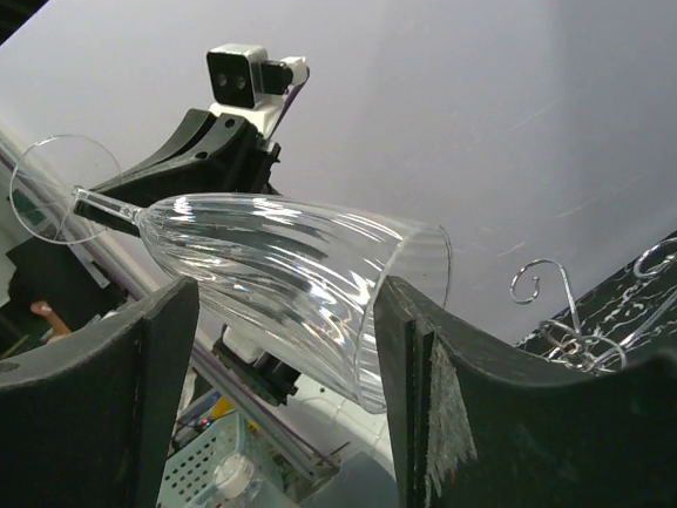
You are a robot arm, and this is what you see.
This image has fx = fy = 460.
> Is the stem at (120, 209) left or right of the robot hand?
The stem at (120, 209)? left.
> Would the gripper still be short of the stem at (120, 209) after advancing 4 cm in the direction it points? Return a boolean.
True
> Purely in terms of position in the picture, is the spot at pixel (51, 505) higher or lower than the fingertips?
In the picture, the spot at pixel (51, 505) appears lower than the fingertips.
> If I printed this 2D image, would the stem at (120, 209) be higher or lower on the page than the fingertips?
The stem at (120, 209) is higher in the 2D image.
